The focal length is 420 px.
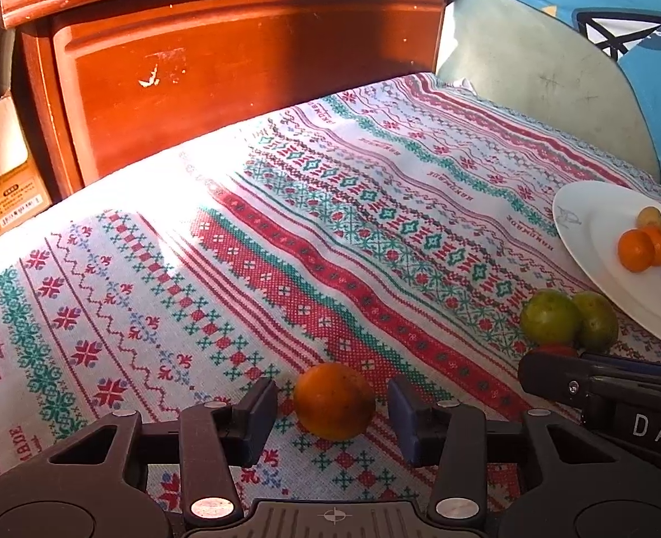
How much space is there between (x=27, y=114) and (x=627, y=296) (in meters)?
0.506

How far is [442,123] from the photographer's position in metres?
0.390

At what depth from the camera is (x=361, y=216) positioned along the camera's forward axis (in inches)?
9.96

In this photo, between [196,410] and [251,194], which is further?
[251,194]

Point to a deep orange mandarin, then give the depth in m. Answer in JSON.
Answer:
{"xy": [333, 400], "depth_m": 0.141}

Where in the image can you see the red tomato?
[554,348]

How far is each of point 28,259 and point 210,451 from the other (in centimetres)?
21.0

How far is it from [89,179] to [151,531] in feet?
0.928

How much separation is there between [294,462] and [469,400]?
0.079m

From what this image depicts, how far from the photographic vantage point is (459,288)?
0.721 ft

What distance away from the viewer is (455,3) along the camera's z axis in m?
0.435

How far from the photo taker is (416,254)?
233mm

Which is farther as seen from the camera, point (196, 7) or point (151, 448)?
point (196, 7)

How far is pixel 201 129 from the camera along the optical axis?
0.305 metres

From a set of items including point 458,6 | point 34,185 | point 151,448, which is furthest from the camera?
point 458,6

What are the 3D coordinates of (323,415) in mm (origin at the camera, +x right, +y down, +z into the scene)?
(-3, 51, 140)

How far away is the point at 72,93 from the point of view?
21.9cm

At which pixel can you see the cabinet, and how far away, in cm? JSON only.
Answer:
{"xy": [235, 49], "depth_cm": 28.6}

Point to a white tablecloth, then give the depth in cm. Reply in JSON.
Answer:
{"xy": [235, 257], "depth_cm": 22.6}

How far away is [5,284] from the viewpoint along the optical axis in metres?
0.191

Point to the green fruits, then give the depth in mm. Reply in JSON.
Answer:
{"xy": [550, 316], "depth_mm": 182}

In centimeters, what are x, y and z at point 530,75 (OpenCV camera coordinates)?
(23.3, -23.0, 41.5)
